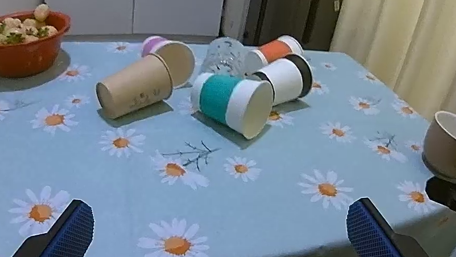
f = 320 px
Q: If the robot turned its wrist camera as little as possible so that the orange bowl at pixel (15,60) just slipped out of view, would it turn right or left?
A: right
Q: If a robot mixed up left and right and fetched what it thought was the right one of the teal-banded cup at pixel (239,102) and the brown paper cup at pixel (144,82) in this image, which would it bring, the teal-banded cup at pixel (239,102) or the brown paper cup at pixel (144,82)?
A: the brown paper cup
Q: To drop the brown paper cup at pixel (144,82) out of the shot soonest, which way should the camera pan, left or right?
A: right
